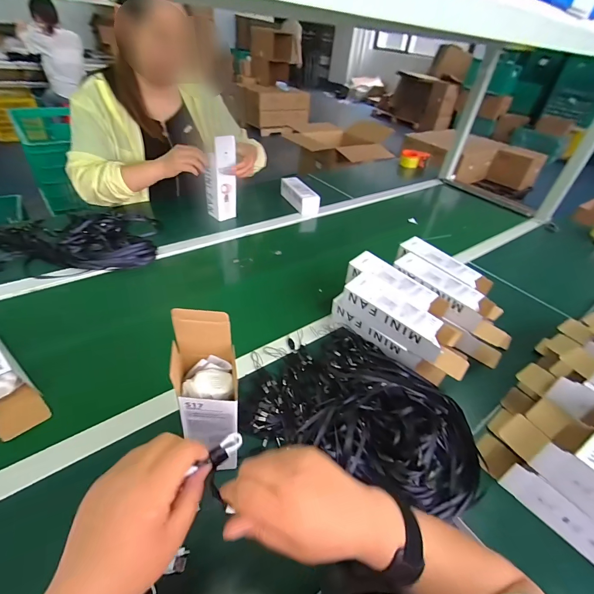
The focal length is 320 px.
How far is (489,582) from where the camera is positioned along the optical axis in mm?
298

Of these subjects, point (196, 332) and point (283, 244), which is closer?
point (196, 332)

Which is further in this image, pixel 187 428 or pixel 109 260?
pixel 109 260

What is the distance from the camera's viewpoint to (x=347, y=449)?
434 mm

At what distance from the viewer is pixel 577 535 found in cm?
40.0

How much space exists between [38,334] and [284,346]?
450 millimetres

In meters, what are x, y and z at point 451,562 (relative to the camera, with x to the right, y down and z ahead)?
(0.148, 0.255, 0.303)

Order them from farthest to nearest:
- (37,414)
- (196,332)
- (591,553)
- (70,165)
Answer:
(70,165) → (37,414) → (591,553) → (196,332)

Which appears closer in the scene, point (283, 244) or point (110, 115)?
point (110, 115)

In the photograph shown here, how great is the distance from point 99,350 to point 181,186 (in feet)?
2.31

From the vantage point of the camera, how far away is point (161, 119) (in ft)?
3.32

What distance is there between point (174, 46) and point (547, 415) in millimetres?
1167

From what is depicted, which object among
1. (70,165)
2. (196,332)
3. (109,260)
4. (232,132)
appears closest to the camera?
(196,332)

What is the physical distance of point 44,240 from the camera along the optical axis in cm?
80.6

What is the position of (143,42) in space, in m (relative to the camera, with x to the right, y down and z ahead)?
(-0.405, -0.672, 0.833)

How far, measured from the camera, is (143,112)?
95.8cm

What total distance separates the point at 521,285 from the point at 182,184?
4.154 ft

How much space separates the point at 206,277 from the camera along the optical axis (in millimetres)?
1097

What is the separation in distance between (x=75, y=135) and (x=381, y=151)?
1.74 metres

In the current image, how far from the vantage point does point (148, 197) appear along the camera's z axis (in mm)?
1079

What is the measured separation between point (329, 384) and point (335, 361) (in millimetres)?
58

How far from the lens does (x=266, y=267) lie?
1189 millimetres

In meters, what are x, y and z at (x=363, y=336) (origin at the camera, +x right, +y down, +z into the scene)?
(0.135, 0.081, 0.644)
